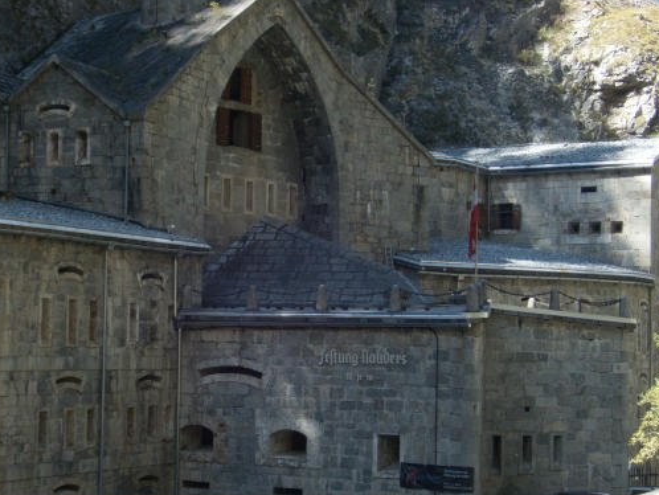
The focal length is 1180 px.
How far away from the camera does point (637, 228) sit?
1876 inches

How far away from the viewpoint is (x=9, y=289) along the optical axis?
28891mm

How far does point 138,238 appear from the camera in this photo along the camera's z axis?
3214 centimetres

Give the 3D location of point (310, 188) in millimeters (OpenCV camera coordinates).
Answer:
(-700, -2106, 42386)

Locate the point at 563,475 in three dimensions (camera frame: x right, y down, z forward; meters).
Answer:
(6.97, 6.83, 35.44)

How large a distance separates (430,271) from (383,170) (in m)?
4.23

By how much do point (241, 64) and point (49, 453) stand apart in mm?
16363

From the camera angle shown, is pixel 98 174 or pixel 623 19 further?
pixel 623 19

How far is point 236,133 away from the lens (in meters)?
40.4

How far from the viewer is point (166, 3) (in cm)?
4016

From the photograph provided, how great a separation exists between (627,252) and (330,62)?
1499 centimetres

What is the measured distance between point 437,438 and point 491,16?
4266cm

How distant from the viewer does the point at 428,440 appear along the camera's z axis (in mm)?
31974

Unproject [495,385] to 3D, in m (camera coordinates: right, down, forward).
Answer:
(4.93, 4.12, 35.29)

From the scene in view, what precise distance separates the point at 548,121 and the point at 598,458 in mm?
32802

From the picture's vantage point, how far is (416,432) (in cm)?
3212

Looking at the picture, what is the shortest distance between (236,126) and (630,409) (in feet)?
53.8

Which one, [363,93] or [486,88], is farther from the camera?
[486,88]

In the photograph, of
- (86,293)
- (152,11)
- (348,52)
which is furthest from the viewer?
(348,52)

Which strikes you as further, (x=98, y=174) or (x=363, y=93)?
(x=363, y=93)

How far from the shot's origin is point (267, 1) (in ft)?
129

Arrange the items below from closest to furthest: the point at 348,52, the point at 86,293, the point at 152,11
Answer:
the point at 86,293, the point at 152,11, the point at 348,52

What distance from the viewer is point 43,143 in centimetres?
3623
